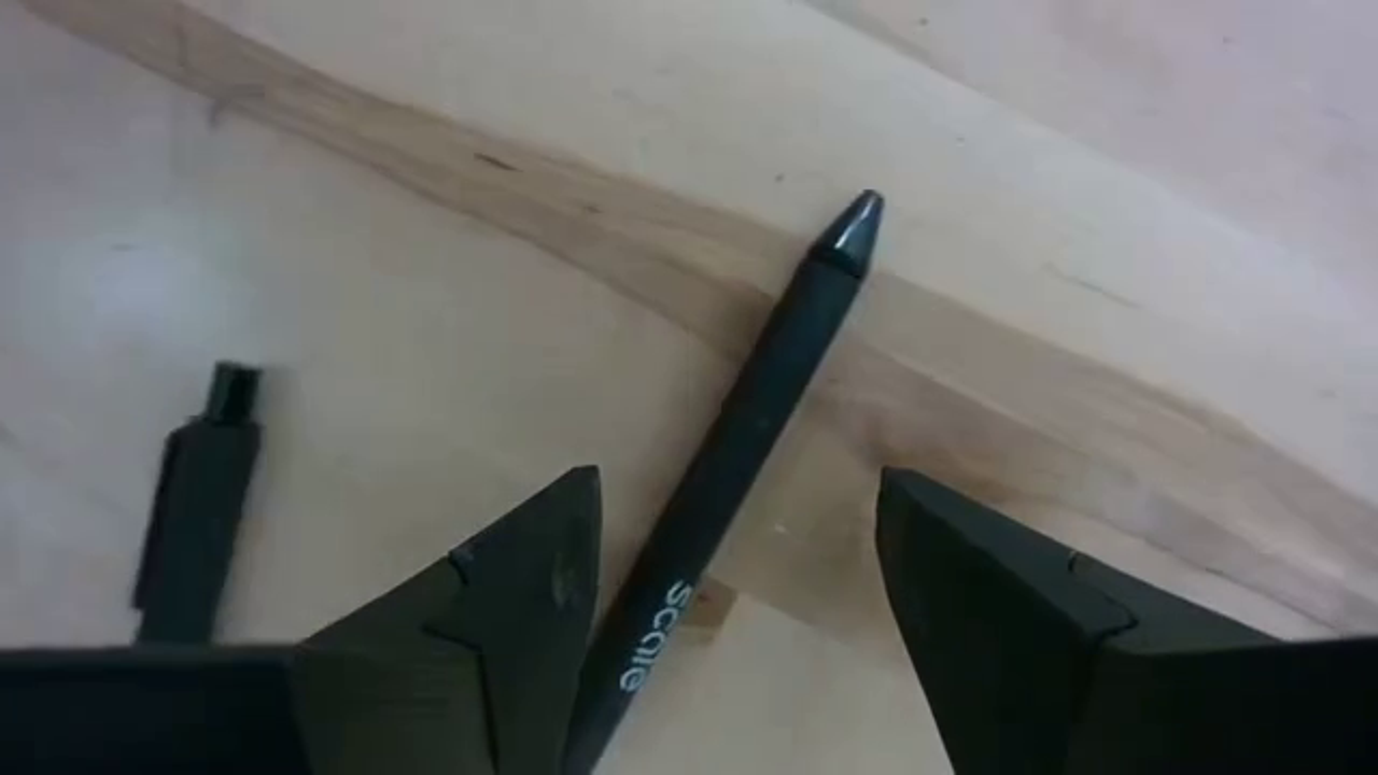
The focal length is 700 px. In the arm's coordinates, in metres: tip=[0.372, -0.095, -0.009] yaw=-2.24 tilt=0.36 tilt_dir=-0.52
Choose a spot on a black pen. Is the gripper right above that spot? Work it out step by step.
Black pen: pixel (733, 466)
Spot straight below the gripper: (753, 500)
Error right in the image ≈ -0.004 m
Error up in the image ≈ 0.006 m
Image right, in the arm's axes = (cos(yaw), sin(yaw)) = (cos(-2.24), sin(-2.24)) = (-0.620, -0.784)
Image up, in the arm's axes = (-sin(yaw), cos(yaw)) = (0.784, -0.620)
Move = error right × image right + error up × image up = -0.004 × (-0.620, -0.784) + 0.006 × (0.784, -0.620) = (0.007, -0.001) m
New position = tip + move = (0.372, -0.095) + (0.007, -0.001) = (0.379, -0.096) m
Length of the move = √(0.007² + (-0.001)²) = 0.007 m
Lined up (within 0.02 m)? 0.007 < 0.02, so yes
